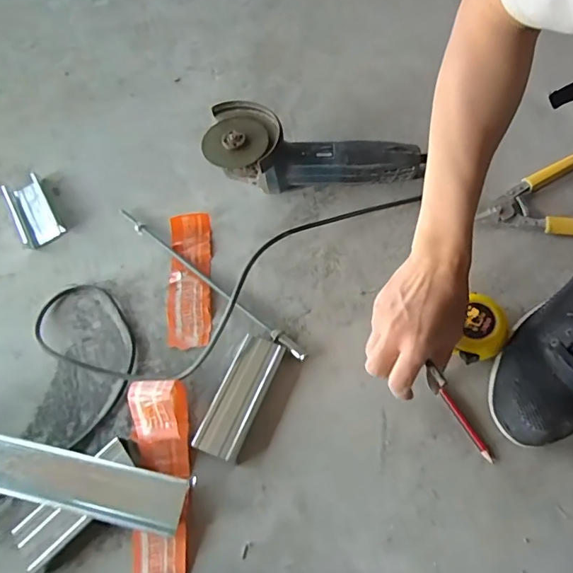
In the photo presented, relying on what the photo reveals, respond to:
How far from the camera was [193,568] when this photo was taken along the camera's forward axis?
49.2cm

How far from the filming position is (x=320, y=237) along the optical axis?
0.613 m

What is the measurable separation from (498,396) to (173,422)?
13.09 inches

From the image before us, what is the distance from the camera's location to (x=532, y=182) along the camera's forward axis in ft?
1.894

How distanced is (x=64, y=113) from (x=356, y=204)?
0.494 metres

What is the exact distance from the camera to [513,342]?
48.3cm

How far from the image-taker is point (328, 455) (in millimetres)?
515

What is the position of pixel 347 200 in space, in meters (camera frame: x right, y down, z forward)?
(0.085, -0.119, 0.634)

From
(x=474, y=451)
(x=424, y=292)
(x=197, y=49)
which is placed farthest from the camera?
(x=197, y=49)

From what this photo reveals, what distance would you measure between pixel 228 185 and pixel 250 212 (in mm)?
52

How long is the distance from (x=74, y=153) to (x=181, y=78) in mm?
208

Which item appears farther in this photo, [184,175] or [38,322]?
[184,175]

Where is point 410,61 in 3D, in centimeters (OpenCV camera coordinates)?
(19.8, -36.0, 70.5)

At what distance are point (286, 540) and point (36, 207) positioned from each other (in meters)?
0.546

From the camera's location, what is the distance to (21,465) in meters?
0.542

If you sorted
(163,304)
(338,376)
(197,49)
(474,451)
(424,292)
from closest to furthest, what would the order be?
(424,292) < (474,451) < (338,376) < (163,304) < (197,49)

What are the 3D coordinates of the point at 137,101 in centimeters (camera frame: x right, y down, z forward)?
(-24.1, -30.5, 77.5)

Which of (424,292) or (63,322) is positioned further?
(63,322)

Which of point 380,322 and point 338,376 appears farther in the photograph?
point 338,376

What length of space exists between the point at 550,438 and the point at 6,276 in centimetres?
67.8

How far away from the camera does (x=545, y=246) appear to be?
55.2 cm

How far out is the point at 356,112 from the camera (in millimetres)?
694

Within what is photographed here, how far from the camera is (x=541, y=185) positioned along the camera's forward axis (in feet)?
1.894
